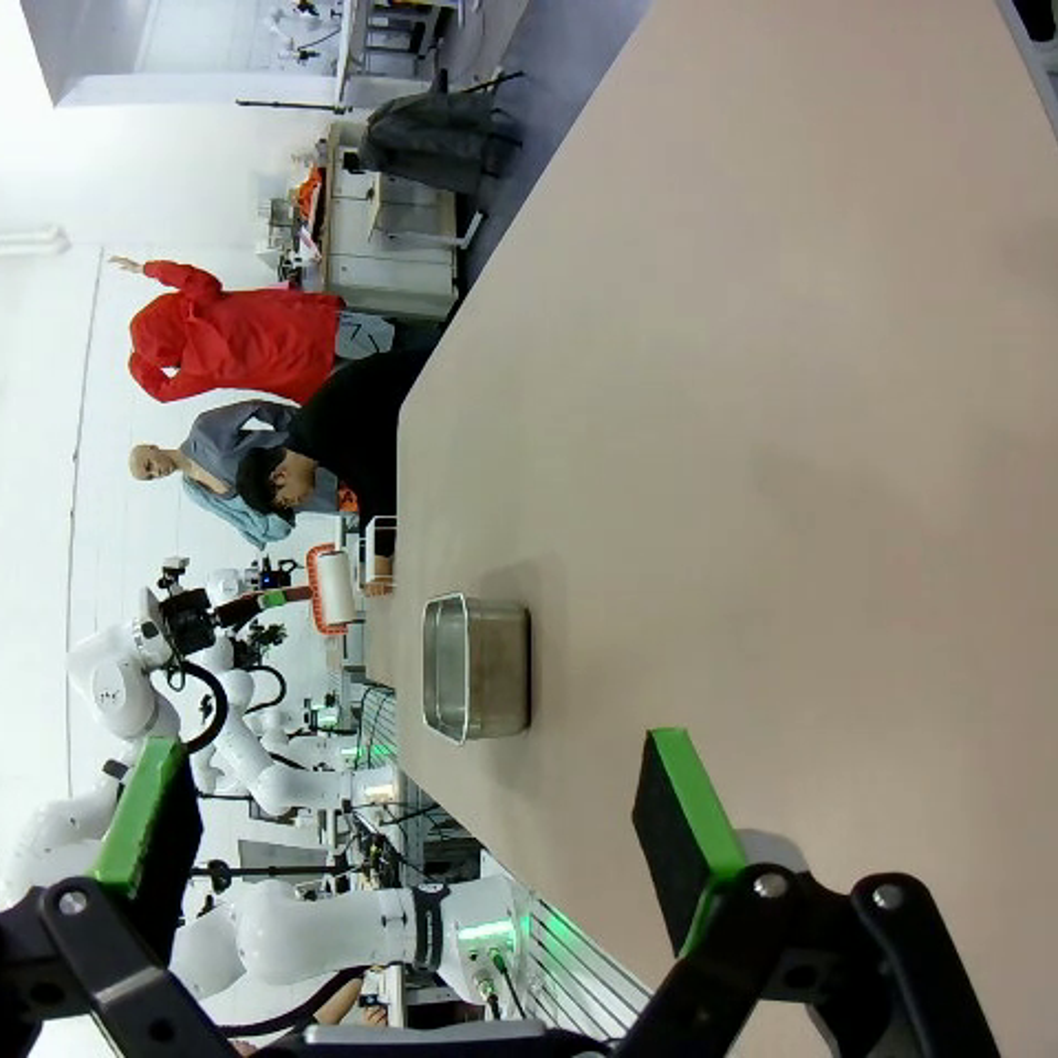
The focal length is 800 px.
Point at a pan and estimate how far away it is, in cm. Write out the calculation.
Position in the image: (479, 666)
Edge pixels: (476, 598), (476, 739)
Size in pixels = 739 - 598 = 141 px
True size ≈ 11.2 cm
Distance = focal length * true size / size in pixels = 800 * 11.2 / 141 = 63.5 cm
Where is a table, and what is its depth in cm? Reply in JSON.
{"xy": [779, 395], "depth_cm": 33.0}
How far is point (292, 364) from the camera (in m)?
3.325
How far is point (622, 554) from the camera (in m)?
0.485
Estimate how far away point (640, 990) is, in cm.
70.1
